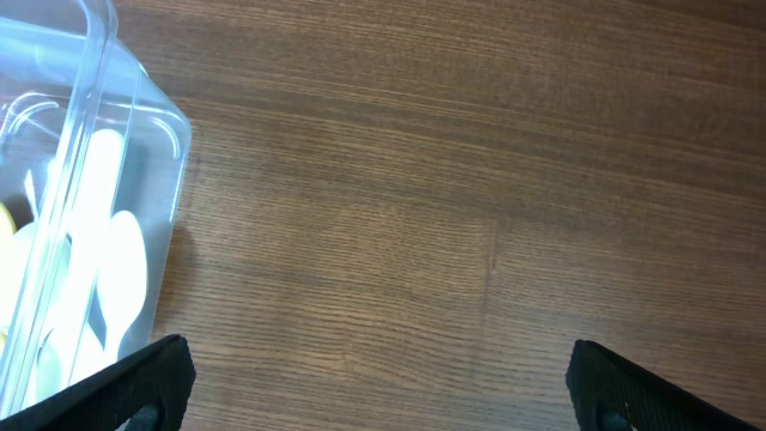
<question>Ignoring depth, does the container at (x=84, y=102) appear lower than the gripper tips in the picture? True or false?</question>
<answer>False.</answer>
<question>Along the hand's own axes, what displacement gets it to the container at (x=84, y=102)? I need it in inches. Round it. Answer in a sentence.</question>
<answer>You'd move 4 inches to the left, 2 inches up and 2 inches forward.</answer>
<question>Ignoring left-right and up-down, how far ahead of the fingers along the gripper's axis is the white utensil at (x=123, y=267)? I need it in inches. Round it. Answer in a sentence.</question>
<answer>Projected onto the approach axis, the distance from the fingertips to the white utensil at (x=123, y=267) comes to 4 inches.</answer>
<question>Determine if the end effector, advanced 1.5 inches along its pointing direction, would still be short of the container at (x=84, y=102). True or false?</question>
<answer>True</answer>
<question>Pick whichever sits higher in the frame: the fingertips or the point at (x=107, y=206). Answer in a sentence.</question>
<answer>The point at (x=107, y=206) is higher in the frame.</answer>
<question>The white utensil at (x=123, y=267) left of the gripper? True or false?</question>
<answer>True</answer>
